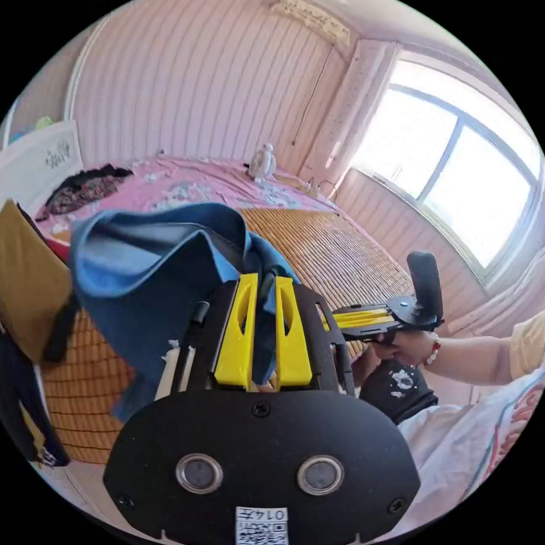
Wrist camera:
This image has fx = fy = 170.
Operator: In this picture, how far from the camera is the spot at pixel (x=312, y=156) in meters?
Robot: 1.98 metres
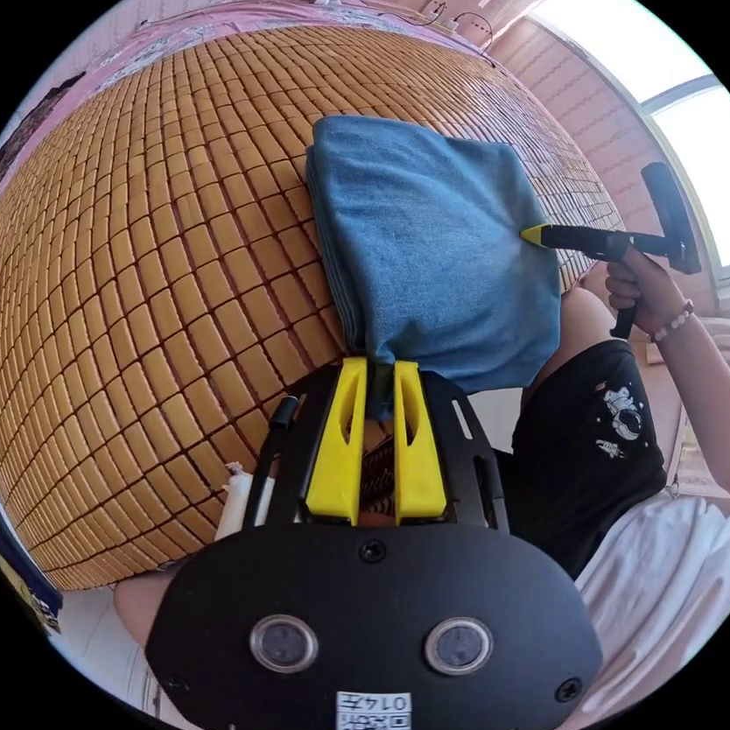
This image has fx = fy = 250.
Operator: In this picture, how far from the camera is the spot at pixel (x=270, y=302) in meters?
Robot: 0.20 metres
